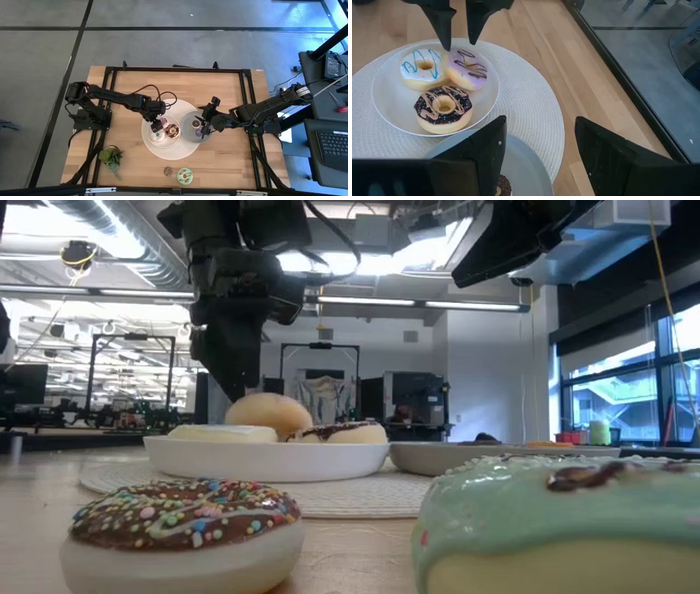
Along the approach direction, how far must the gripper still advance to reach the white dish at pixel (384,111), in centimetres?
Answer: approximately 13.5 cm
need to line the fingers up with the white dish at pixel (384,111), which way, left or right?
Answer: left
